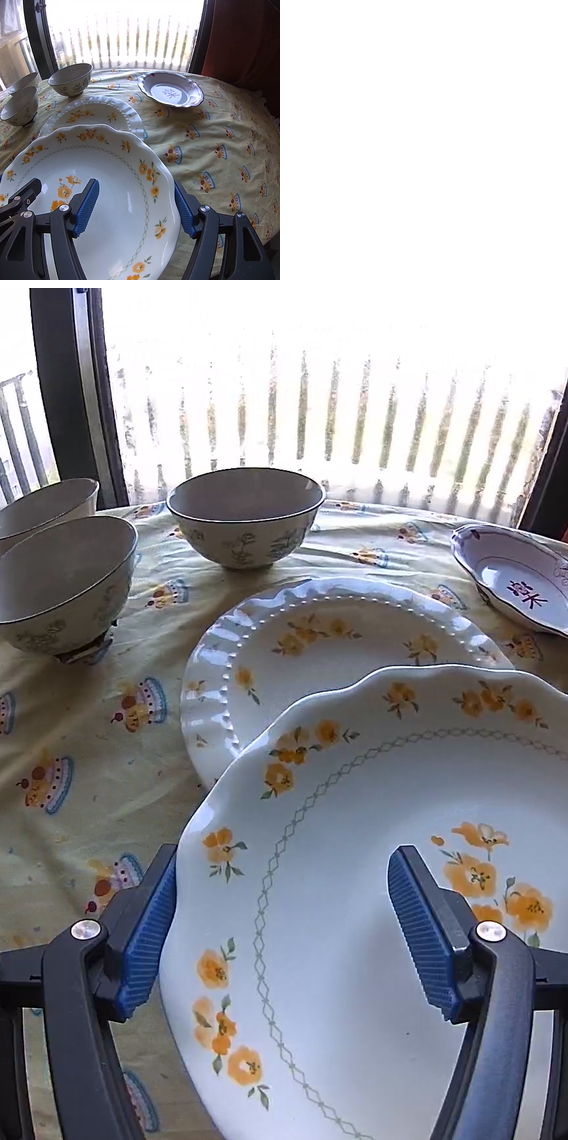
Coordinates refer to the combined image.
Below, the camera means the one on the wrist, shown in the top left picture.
distance camera to point (x=164, y=237) (m):
0.078
less depth (the small purple-rimmed dish @ (x=170, y=90) vs the white beaded plate @ (x=91, y=112)):
white beaded plate
camera depth of point (x=240, y=99) (m):
0.396
depth to point (x=101, y=190) (m):
0.138
range to point (x=108, y=197) (m):
0.133
estimated depth of point (x=101, y=175) (m):
0.146
foreground pick, point (x=201, y=126) vs point (x=178, y=55):
point (x=201, y=126)
range the small purple-rimmed dish @ (x=170, y=90) to the white beaded plate @ (x=91, y=112) (m):
0.220
